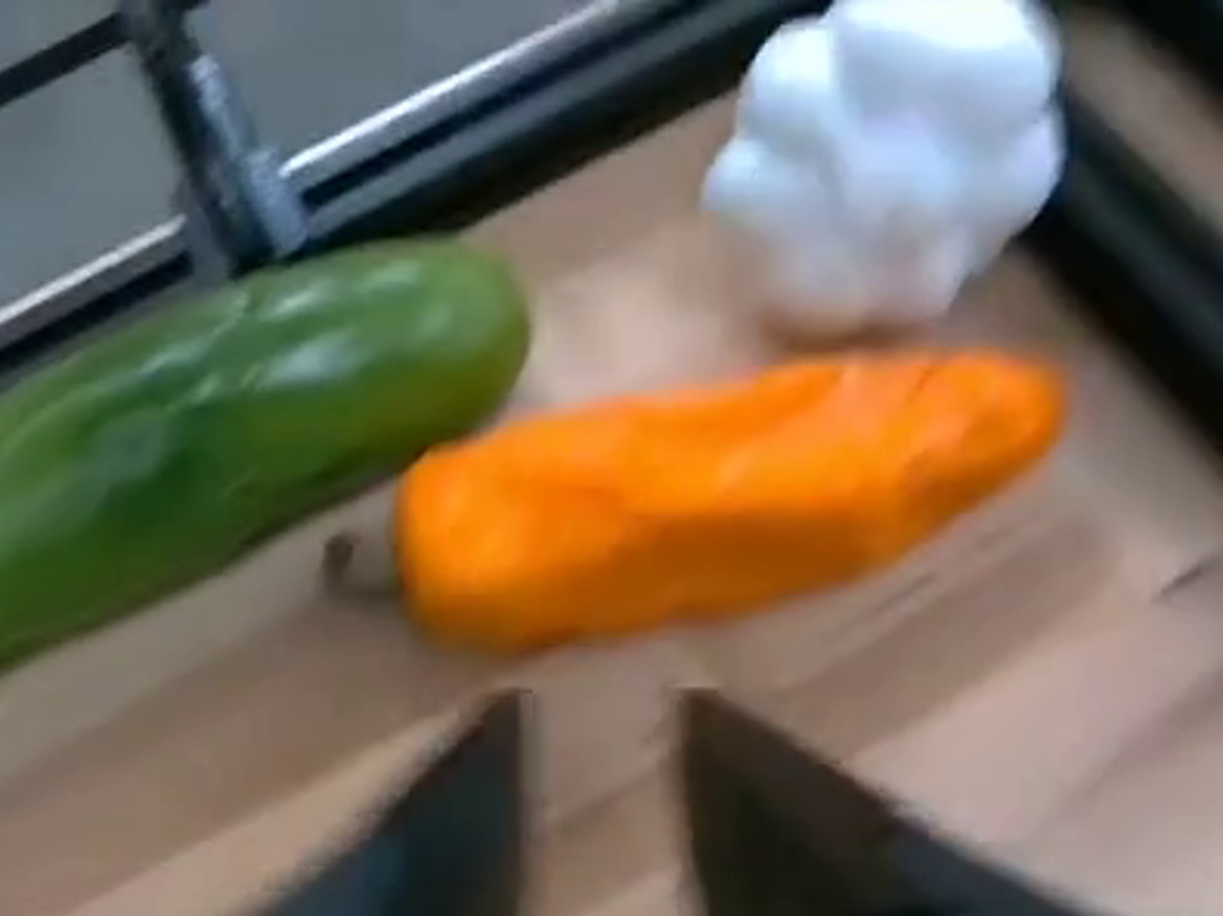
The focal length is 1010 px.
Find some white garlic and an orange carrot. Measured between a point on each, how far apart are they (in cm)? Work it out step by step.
White garlic: pixel (899, 140), depth ≈ 16.8 cm
Orange carrot: pixel (710, 493), depth ≈ 16.5 cm
Offset in the image plane ≈ 6.8 cm
Depth offset = 16.8 - 16.5 = 0.3 cm
Total distance = sqrt(offset in the image plane^2 + depth offset^2) = sqrt(6.8^2 + 0.3^2) = 6.8 cm
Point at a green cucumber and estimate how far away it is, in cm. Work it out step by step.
Position in the image: (137, 465)
Edges: (61, 356), (184, 585)
Size in pixels = sqrt((184 - 61)^2 + (585 - 356)^2) = 260 px
Physical size ≈ 4.8 cm
Distance from the camera = focal length * physical size / size in pixels = 1010 * 4.8 / 260 = 18.6 cm
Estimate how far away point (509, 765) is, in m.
0.086
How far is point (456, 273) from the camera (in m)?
0.192
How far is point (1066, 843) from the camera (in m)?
0.168
